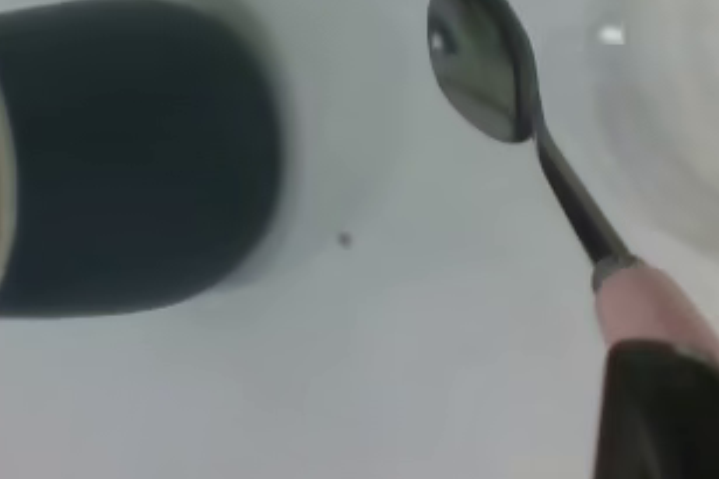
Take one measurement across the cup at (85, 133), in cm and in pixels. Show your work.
True size ≈ 8.7 cm
Endpoints: (75, 4), (101, 313)
Size in pixels = √((101 - 75)² + (313 - 4)²) = 310 px
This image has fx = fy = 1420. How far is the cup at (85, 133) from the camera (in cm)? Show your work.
Depth = focal length · true size / size in pixels = 1420 · 8.7 / 310 = 39.9 cm
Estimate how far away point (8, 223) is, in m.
0.355
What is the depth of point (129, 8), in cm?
41.2
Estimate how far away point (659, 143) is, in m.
0.305
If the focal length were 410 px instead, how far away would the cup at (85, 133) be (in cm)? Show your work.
Depth = focal length · true size / size in pixels = 410 · 8.7 / 310 = 11.5 cm
